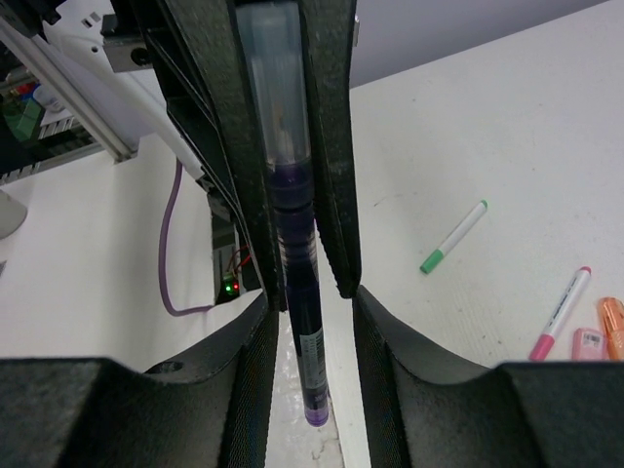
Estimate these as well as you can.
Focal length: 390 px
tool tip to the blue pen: 10 centimetres.
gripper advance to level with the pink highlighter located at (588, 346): 7 centimetres.
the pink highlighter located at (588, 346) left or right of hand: Right.
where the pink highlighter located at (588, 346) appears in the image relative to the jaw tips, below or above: Below.
